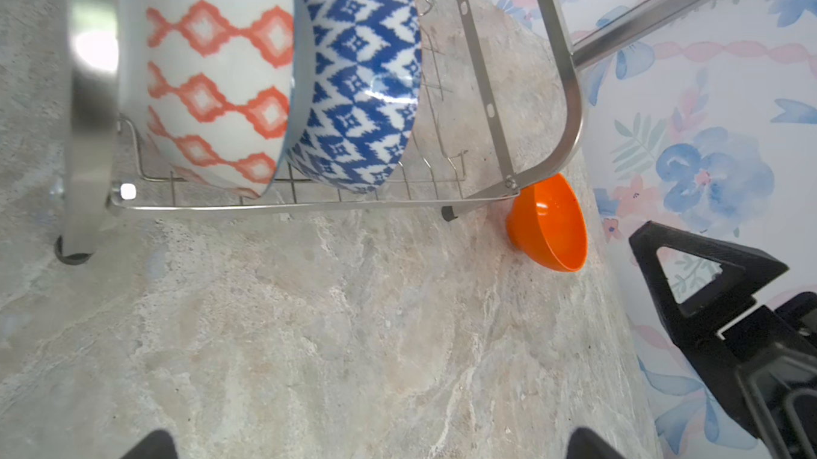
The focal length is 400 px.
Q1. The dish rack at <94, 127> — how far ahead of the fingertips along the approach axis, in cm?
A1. About 4.7 centimetres along the axis.

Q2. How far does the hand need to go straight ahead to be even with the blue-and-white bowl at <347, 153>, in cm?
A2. Still 12.1 centimetres.

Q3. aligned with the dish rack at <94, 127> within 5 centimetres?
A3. No

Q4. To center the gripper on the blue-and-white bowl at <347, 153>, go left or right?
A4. Looks like left.

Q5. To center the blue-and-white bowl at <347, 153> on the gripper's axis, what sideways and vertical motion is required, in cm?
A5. Move the gripper 1.2 centimetres left and 2.7 centimetres up.

